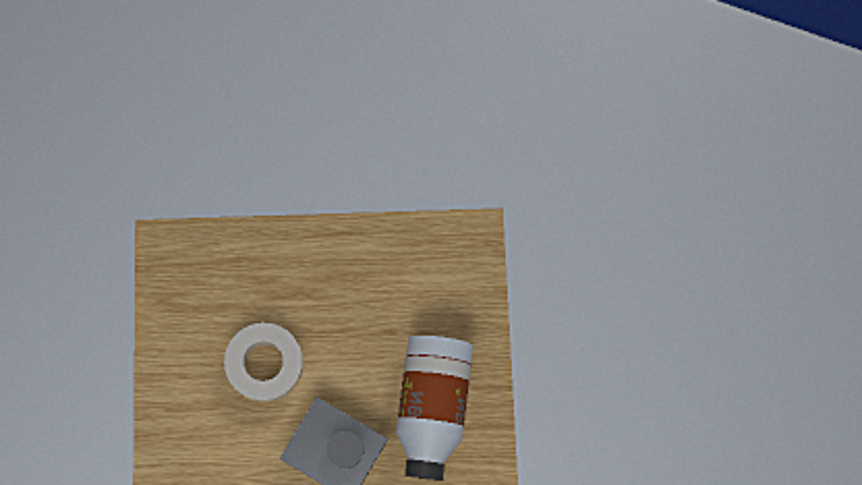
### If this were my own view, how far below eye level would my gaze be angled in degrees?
76

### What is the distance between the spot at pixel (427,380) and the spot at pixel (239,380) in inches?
6.0

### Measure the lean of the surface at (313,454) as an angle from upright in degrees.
90

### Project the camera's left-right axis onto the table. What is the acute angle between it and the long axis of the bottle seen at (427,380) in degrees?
83

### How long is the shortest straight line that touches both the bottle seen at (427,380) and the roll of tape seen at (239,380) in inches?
3.2

